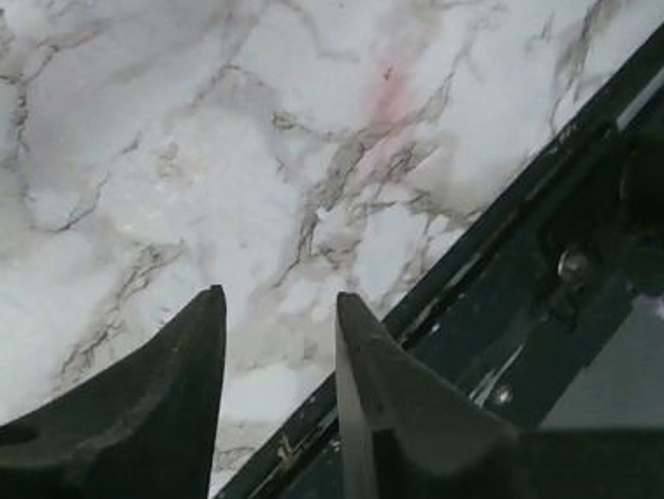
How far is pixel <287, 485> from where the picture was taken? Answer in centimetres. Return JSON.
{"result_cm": 35.8}
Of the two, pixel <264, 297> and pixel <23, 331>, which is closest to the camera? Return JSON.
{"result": "pixel <23, 331>"}
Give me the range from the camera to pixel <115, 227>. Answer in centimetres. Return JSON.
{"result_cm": 28.9}
